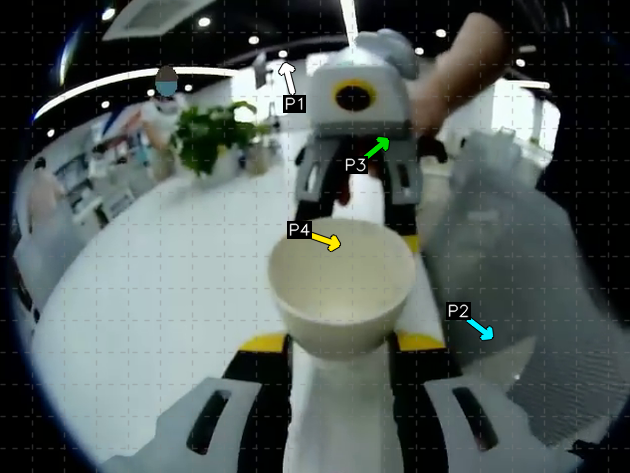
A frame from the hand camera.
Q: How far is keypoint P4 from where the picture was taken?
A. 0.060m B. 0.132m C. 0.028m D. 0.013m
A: B.
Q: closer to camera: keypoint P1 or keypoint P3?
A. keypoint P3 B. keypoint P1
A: A.
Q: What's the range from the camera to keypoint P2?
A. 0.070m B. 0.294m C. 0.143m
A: C.
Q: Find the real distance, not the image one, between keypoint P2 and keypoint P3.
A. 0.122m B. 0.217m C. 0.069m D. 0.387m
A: B.
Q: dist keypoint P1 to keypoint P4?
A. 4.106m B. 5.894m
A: B.
